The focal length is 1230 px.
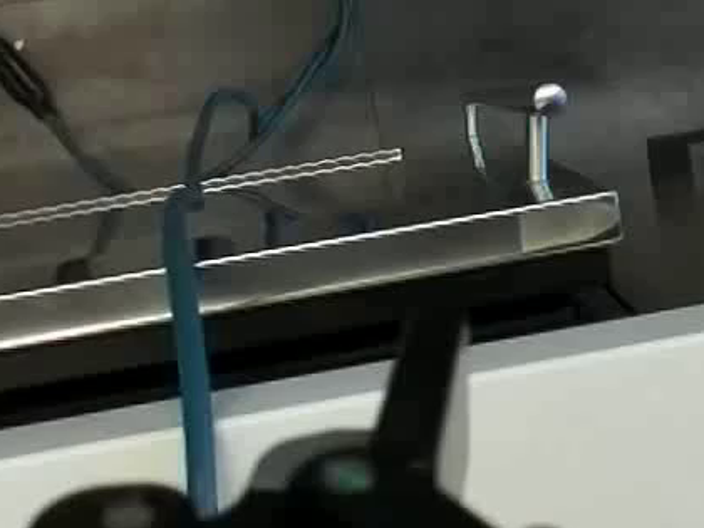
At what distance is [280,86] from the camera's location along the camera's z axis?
6.575ft

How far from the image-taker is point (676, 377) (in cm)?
38.0

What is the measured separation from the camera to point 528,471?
1.270 ft

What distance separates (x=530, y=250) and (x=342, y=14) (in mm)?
1357

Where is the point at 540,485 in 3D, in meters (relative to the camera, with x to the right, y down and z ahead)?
(0.060, 0.070, 0.388)

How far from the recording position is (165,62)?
2.011 meters

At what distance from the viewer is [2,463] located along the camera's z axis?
40.7 cm

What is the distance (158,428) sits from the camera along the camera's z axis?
0.410 metres

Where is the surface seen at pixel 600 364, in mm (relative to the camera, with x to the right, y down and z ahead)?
(78, 32, 381)

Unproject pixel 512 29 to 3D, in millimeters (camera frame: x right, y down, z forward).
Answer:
(259, -380, 1964)

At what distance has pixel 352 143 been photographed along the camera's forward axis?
200.5 cm

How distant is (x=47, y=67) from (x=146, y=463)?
1.712 meters

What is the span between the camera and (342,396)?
0.395 m

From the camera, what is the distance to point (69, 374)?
2.202 ft

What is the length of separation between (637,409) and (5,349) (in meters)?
0.400
